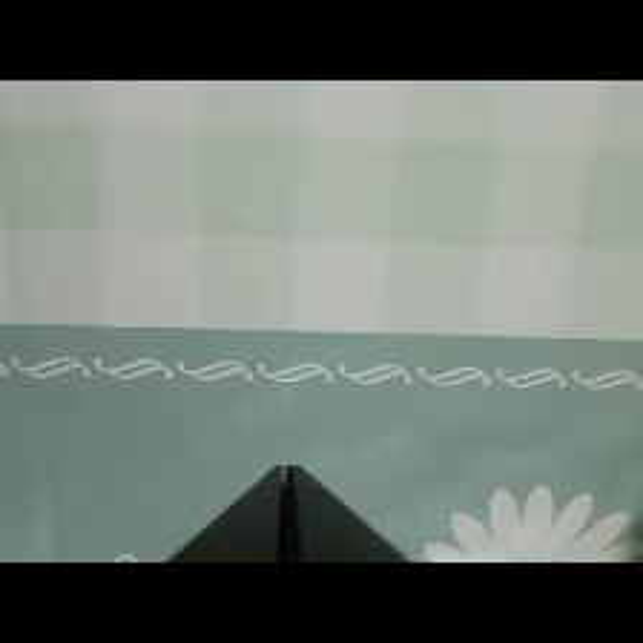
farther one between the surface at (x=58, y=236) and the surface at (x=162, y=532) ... surface at (x=162, y=532)
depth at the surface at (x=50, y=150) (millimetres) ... 272
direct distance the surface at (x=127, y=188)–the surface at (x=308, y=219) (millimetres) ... 78
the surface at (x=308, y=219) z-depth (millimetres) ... 287
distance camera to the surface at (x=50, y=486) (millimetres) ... 312
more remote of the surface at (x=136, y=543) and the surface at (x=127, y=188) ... surface at (x=136, y=543)
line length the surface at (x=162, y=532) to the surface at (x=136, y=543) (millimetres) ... 14
